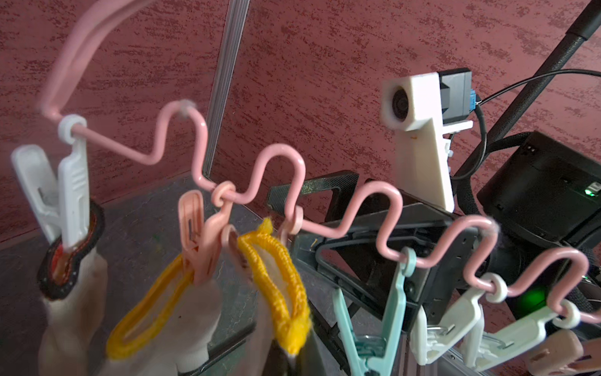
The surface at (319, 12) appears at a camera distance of 565 mm.
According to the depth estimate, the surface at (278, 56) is 637 mm from the camera.
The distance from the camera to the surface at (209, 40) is 619 mm.
